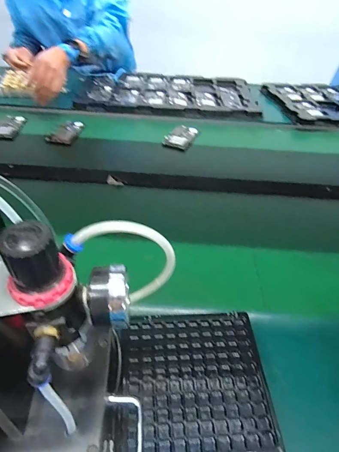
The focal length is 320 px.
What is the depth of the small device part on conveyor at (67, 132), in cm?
85.8
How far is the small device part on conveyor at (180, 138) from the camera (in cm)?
86.3
